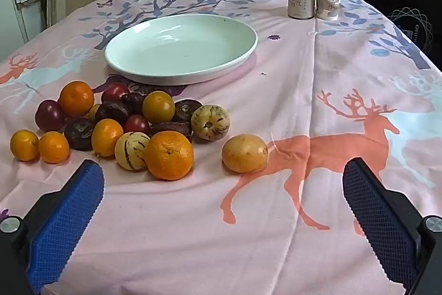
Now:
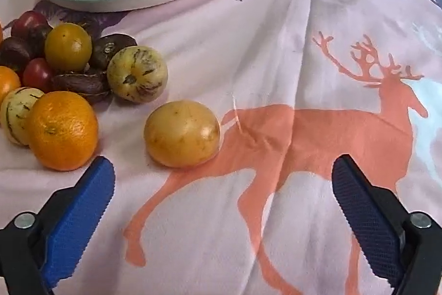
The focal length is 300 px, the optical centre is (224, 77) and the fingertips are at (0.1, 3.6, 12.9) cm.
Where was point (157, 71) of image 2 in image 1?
[225, 119]
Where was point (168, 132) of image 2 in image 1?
[239, 150]
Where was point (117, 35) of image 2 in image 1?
[188, 100]
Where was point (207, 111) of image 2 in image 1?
[259, 139]
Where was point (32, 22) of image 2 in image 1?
[119, 90]
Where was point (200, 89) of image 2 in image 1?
[250, 130]
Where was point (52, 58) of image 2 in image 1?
[149, 114]
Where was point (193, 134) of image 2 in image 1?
[254, 150]
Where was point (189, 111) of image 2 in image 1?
[250, 138]
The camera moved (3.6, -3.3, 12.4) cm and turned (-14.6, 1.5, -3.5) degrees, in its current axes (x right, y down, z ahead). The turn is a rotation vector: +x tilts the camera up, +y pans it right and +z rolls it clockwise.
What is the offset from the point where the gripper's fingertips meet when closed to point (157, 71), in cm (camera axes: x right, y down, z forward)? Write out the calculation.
Same point in image 1: (225, 119)
Lens distortion: small
With the camera's turn undone = (225, 119) rotated by (14.6, -1.5, 3.5) degrees = (217, 42)
Disparity in x = 217 - 157 = 60 px
Pixels from centre = 217 - 224 = -7 px
Depth = (focal length · move right - pixels from centre · move ahead) / disparity = (300 · 3.6 - (-7) · 12.4) / 60 = (1080 - (-86.8)) / 60 = 1166.8 / 60 = 19.4 cm
Right of the camera = (x - centre x) · depth / focal length = (157 - 224) · 19.4 / 300 = -4.3 cm
Down from the camera = (y - centre y) · depth / focal length = (71 - 77) · 19.4 / 300 = -0.4 cm
Offset = (right, down, depth) - fingertips = (-4.3, -0.4, 19.4) - (0.1, 3.6, 12.9) = (-4.4, -4.0, 6.5) cm
If I closed now, would that point be between the fingertips? no
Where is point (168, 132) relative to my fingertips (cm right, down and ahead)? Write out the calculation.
Same point in image 1: (239, 150)
Lens distortion: small
With the camera's turn undone = (239, 150) rotated by (14.6, -1.5, 3.5) degrees = (229, 73)
Disparity in x = 229 - 168 = 61 px
Pixels from centre = 229 - 224 = 5 px
Depth = (focal length · move right - pixels from centre · move ahead) / disparity = (300 · 3.6 - 5 · 12.4) / 61 = (1080 - 62) / 61 = 1018 / 61 = 16.7 cm
Right of the camera = (x - centre x) · depth / focal length = (168 - 224) · 16.7 / 300 = -3.1 cm
Down from the camera = (y - centre y) · depth / focal length = (132 - 77) · 16.7 / 300 = 3.1 cm
Offset = (right, down, depth) - fingertips = (-3.1, 3.1, 16.7) - (0.1, 3.6, 12.9) = (-3.2, -0.5, 3.8) cm
If I closed now, would that point be between the fingertips? no
